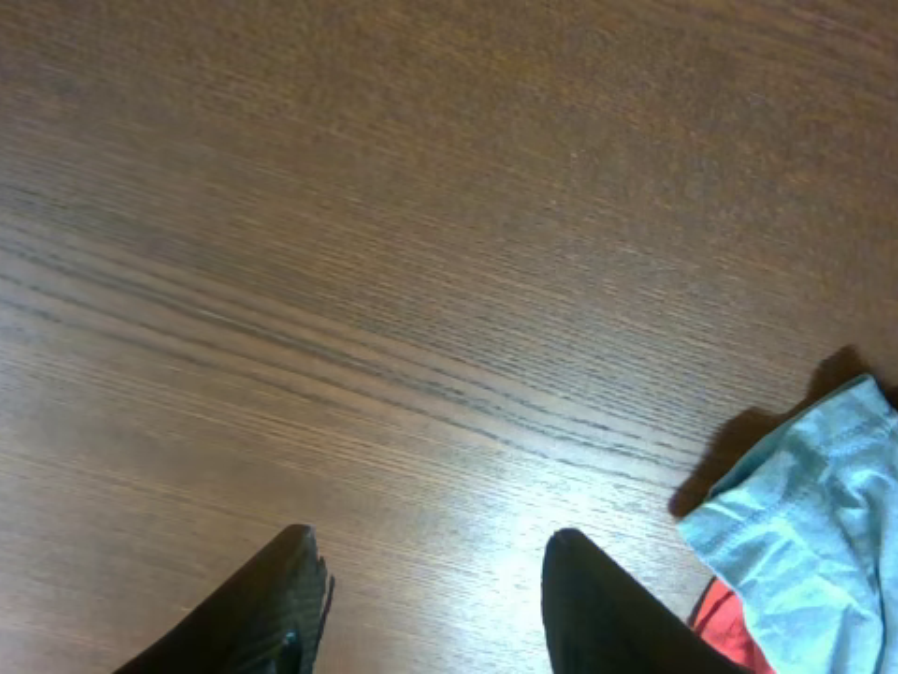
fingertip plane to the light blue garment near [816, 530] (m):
0.12
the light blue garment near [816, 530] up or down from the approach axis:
down
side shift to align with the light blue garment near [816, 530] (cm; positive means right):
15
